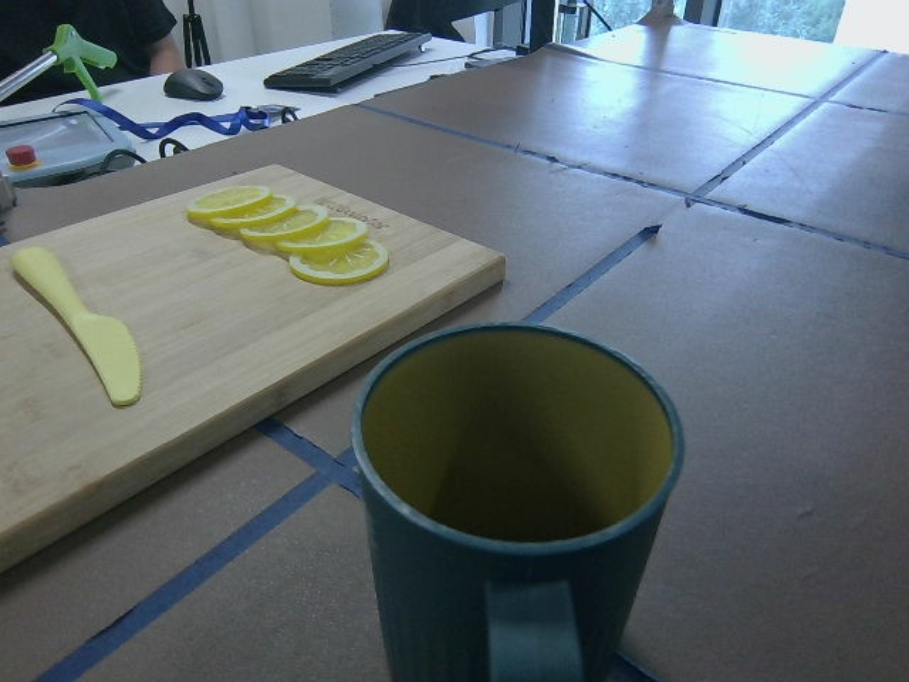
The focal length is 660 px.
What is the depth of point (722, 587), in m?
0.236
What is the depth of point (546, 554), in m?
0.132
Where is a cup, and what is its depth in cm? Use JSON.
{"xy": [519, 448], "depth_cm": 21.7}
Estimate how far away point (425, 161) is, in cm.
60.1
